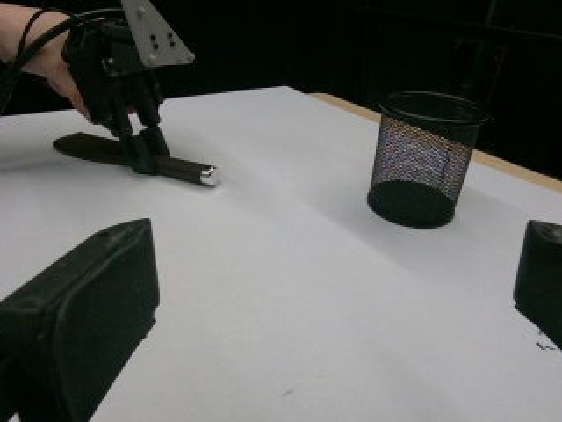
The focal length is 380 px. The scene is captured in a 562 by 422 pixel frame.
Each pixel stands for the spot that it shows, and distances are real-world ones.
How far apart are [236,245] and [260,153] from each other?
0.187 m

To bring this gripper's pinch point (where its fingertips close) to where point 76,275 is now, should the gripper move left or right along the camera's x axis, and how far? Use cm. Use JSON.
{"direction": "left", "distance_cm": 4.9}

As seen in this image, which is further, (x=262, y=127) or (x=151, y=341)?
(x=262, y=127)

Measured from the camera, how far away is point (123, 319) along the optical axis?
0.075m

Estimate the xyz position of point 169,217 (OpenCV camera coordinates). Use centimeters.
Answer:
(-9.6, 0.5, 33.7)

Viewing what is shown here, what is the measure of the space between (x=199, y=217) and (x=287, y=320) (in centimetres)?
14.1

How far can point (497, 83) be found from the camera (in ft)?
5.749

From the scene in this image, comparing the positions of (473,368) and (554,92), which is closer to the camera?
(473,368)

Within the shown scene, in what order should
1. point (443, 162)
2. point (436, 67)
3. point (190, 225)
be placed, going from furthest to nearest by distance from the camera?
point (436, 67) > point (190, 225) > point (443, 162)

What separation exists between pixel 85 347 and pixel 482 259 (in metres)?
0.300

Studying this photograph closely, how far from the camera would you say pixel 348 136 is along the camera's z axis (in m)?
0.527

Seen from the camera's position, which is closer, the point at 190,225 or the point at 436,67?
the point at 190,225

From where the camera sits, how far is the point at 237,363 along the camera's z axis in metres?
0.210

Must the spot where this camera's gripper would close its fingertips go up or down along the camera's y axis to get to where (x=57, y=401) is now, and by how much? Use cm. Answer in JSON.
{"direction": "down", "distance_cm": 2.2}

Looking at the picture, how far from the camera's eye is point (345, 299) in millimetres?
254

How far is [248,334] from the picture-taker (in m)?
0.227

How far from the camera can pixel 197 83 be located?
3.333ft

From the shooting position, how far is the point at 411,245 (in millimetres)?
309

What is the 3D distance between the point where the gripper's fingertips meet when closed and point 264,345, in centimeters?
13.2

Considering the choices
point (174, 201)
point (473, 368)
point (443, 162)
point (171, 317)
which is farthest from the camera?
point (174, 201)

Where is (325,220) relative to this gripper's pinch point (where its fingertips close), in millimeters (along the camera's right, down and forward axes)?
(25, 2, 226)

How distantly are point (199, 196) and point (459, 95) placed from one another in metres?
1.864

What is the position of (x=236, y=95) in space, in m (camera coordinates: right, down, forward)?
(-0.079, -0.205, 0.686)

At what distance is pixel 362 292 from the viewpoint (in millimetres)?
259

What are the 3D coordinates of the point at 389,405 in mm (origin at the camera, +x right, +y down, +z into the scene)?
(55, 98, 189)

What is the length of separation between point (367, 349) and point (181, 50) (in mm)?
300

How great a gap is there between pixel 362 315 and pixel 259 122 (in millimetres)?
392
